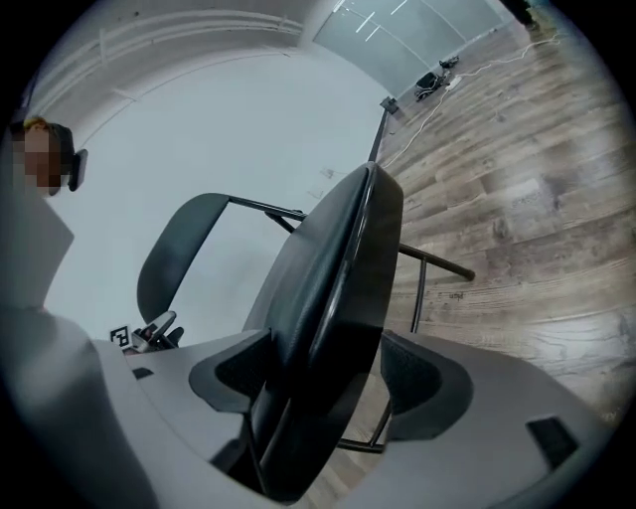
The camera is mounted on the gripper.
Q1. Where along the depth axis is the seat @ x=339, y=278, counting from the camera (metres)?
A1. 0.087 metres.

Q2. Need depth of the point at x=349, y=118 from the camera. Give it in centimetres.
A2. 135.4 centimetres.

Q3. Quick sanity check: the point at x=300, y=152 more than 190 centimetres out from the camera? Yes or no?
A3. No.

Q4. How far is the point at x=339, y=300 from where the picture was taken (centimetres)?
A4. 8.3 centimetres.

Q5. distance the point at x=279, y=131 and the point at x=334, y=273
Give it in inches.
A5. 47.7 inches.

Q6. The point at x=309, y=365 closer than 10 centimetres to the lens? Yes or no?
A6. Yes.

